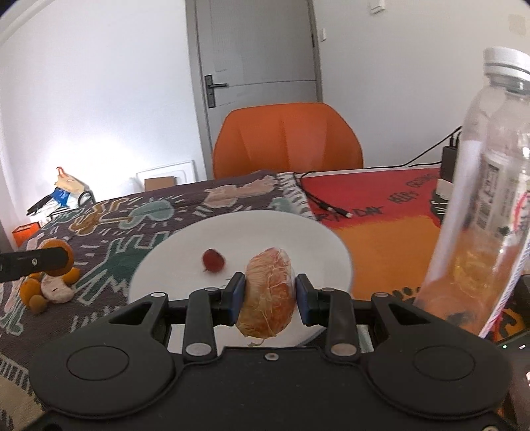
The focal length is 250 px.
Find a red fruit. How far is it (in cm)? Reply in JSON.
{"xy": [214, 262], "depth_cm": 25.5}
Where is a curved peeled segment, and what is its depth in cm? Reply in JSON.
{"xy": [269, 303], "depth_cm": 11.8}
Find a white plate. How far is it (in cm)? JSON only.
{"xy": [174, 268], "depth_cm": 24.9}
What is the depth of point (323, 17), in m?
1.198
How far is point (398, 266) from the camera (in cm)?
25.8
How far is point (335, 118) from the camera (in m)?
0.765
